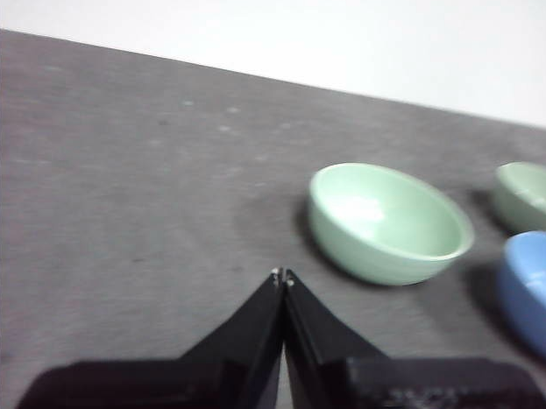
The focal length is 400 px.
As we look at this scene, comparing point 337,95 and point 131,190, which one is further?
point 337,95

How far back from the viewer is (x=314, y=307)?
10.2 cm

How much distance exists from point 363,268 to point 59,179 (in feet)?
0.881

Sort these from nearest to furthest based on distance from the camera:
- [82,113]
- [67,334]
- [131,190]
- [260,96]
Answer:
[67,334] < [131,190] < [82,113] < [260,96]

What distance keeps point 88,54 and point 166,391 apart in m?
0.688

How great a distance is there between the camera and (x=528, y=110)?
86.3 cm

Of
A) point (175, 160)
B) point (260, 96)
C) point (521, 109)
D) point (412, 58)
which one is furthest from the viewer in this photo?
point (521, 109)

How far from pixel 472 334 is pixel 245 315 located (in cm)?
28.5

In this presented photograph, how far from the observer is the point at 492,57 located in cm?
78.1

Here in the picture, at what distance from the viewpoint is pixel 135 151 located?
0.423m

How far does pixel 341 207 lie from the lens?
0.391m

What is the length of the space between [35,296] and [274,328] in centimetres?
20.8

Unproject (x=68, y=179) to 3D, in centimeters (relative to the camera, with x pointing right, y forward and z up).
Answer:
(-17.9, 35.6, 2.2)

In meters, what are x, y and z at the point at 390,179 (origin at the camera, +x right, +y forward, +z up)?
(0.119, 0.399, 0.026)

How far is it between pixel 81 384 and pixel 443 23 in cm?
84.0

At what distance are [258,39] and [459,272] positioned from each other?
0.524 metres

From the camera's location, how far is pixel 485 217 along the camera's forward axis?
1.642 ft

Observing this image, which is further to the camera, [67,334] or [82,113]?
[82,113]

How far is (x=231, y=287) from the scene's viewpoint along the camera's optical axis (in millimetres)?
295

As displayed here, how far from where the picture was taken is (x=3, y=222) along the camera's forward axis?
295mm

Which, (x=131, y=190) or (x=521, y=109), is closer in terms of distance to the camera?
(x=131, y=190)

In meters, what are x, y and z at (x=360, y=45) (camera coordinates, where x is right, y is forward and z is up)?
(0.162, 0.734, 0.295)

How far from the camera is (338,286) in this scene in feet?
1.066
